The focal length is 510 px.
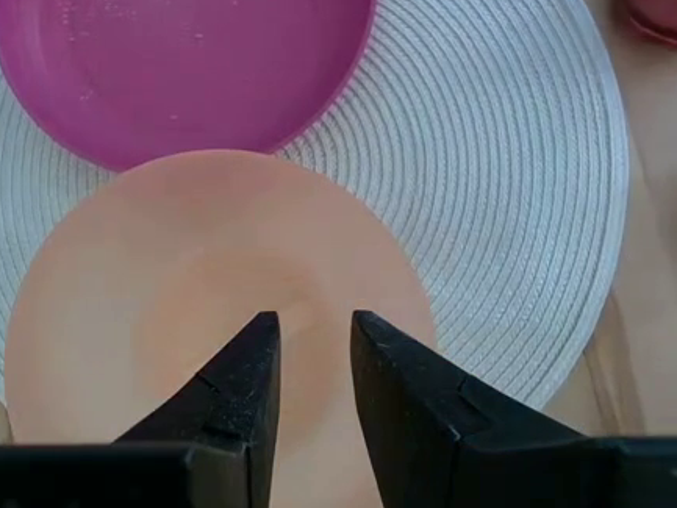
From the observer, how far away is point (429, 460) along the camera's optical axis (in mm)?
68

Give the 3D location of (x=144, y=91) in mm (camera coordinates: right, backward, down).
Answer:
(-105, -261, -88)

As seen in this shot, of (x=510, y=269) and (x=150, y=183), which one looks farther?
(x=510, y=269)

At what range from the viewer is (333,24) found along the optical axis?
26.2cm

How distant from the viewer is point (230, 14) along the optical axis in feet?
0.876

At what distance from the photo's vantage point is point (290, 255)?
0.768 ft

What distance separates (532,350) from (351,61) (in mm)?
173

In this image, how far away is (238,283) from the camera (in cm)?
24.4

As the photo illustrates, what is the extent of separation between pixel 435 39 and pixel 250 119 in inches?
4.29

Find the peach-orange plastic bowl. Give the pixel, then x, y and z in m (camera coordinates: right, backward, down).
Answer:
[221, 311], at (-0.059, -0.245, 0.029)

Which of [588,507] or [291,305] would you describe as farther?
[291,305]

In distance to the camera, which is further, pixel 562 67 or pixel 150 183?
pixel 562 67

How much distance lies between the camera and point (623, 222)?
27.6 cm

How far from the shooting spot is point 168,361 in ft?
0.811

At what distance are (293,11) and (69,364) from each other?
0.210 metres

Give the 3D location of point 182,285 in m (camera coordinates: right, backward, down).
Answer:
(-0.078, -0.242, 0.015)

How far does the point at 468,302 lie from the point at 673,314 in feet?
0.341

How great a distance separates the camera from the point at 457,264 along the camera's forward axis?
0.887ft
